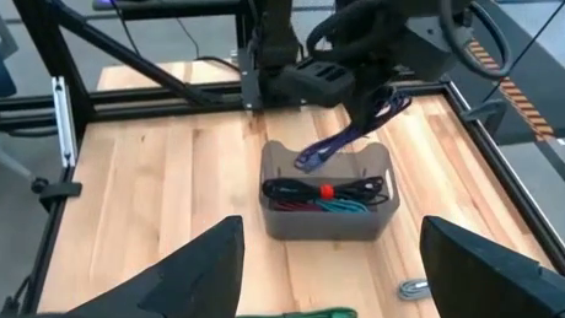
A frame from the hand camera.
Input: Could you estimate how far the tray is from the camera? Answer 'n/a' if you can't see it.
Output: 0.568m
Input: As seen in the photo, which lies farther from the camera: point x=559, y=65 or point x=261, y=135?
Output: point x=559, y=65
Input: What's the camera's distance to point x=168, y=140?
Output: 0.743m
